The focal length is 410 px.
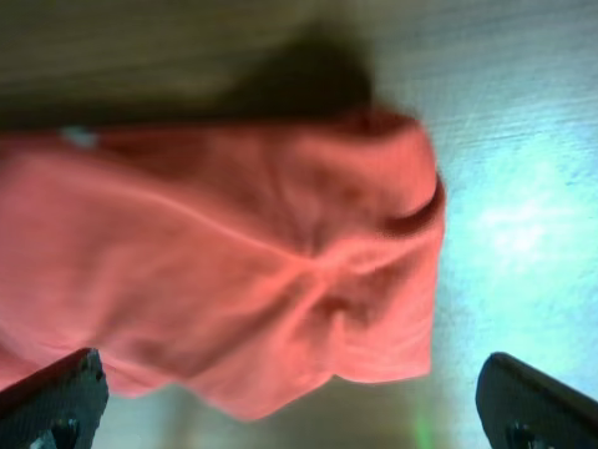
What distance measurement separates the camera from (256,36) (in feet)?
0.484

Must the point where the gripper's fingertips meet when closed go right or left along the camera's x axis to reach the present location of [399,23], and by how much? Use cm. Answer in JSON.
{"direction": "right", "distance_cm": 3.8}

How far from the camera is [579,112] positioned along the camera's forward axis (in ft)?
0.521

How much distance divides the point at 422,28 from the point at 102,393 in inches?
5.96

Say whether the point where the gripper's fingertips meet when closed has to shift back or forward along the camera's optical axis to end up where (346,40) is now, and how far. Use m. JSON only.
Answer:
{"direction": "forward", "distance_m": 0.052}

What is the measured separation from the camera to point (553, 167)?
17.2cm

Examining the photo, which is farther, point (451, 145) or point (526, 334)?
point (526, 334)

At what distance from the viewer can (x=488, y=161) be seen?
171 mm

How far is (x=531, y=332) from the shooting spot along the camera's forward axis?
0.746 ft

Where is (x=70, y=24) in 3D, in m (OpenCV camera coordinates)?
(-0.085, -0.074, 0.147)

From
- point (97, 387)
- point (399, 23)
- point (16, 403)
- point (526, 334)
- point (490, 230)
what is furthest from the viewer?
point (526, 334)

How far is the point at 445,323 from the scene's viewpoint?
0.225 m

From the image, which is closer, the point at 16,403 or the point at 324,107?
the point at 16,403

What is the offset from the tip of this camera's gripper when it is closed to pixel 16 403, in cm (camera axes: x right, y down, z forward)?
(-4.4, -0.5, -3.0)

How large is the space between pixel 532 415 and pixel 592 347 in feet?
0.662

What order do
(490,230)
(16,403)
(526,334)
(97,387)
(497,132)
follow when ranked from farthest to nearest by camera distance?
(526,334) → (490,230) → (497,132) → (97,387) → (16,403)

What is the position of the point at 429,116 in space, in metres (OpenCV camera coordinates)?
(0.052, -0.043, 0.162)

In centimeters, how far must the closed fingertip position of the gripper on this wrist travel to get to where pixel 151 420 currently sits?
25.0

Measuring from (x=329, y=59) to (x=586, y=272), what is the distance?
0.542ft

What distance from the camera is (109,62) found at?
0.507 ft

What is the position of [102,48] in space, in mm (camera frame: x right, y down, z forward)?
(-75, -67, 152)

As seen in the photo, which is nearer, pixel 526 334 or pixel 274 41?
pixel 274 41

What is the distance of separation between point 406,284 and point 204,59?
0.407 feet

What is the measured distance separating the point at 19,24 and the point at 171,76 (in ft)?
0.191

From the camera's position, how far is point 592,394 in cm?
25.6

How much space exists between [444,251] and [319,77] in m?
0.103

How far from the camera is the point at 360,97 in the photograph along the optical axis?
15.8 cm
